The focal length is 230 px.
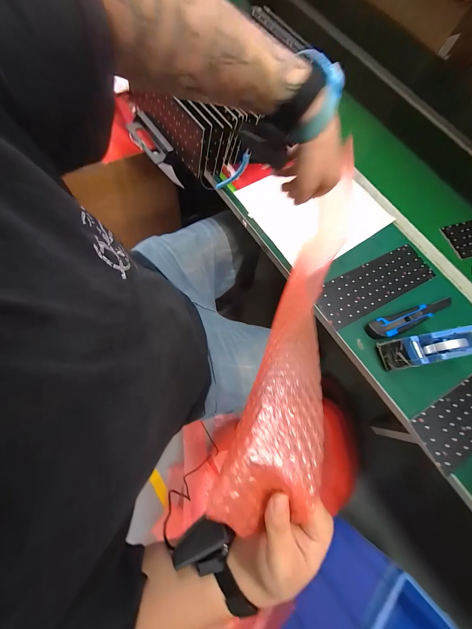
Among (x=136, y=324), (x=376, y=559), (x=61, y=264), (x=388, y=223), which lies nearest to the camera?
(x=61, y=264)

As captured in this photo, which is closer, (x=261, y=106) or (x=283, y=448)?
(x=283, y=448)

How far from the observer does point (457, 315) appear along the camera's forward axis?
0.464m

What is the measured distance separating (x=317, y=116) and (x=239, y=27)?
106mm

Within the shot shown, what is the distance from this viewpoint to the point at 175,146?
0.484m

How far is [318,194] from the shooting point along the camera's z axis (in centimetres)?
35.3

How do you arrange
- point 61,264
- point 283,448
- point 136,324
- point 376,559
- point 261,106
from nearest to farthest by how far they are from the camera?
point 61,264 → point 283,448 → point 136,324 → point 261,106 → point 376,559

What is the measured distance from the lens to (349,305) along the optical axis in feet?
1.471

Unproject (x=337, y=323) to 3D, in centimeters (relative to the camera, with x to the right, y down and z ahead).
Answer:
(19.3, 1.6, 43.2)

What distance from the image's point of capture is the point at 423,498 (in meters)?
0.930

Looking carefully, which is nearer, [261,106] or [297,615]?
[261,106]

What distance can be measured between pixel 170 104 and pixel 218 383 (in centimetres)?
55.4

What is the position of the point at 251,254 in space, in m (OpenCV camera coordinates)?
(0.048, -0.190, 0.717)

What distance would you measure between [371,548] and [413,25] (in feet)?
6.356

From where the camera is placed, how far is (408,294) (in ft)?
1.546

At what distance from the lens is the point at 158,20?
19.5cm

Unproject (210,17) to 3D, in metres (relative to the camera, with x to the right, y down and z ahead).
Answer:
(-0.023, -0.260, 0.198)

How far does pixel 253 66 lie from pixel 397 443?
1.450 m

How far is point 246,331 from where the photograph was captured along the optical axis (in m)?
0.579

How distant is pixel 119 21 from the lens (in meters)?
0.196

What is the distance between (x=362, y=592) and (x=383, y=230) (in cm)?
101.1

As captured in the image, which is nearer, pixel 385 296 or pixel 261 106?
pixel 261 106

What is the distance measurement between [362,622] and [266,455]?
923 mm
